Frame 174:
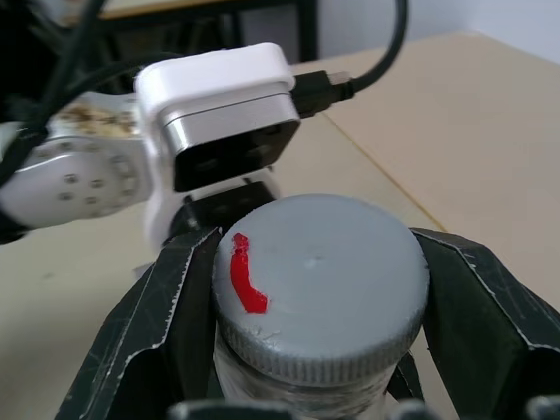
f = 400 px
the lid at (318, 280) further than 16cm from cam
no
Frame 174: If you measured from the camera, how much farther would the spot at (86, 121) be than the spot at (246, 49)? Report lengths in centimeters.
7.9
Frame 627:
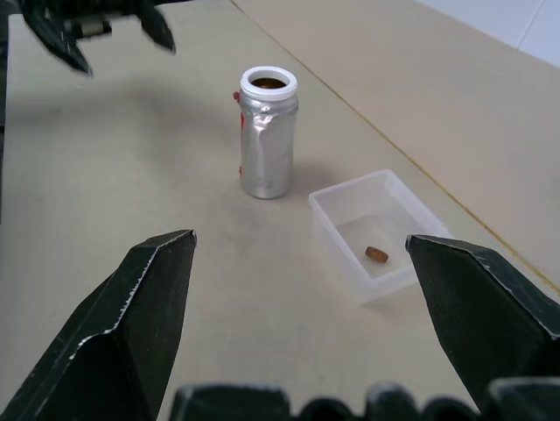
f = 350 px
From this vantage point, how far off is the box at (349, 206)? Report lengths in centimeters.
29.5
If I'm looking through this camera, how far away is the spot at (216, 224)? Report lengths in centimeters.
29.3
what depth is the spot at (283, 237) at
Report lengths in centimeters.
28.7
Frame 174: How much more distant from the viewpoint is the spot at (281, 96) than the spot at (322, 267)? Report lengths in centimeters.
3.8
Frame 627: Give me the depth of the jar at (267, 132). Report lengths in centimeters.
27.8
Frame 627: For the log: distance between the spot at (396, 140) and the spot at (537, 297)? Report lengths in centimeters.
35.2
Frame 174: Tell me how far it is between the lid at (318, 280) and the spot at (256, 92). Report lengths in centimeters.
6.4
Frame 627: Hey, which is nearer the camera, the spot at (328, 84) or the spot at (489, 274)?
spot at (489, 274)
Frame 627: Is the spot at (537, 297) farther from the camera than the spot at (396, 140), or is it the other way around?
spot at (396, 140)
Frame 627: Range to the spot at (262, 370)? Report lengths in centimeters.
21.2
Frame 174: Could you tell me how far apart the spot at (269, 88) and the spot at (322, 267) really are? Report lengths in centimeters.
6.2
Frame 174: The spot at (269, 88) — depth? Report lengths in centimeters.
12.0
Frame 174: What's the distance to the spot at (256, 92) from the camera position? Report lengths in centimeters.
11.9
